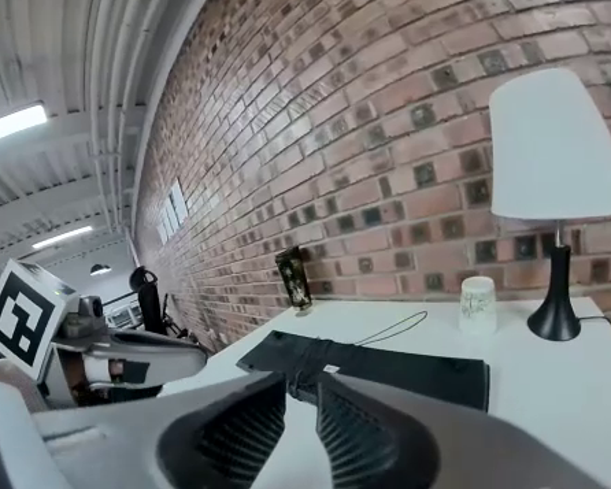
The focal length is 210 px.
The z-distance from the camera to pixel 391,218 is 18.8 in.
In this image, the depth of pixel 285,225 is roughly 28.3 in.
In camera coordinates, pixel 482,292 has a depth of 10.5 in.
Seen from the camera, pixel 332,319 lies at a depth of 20.5 in.
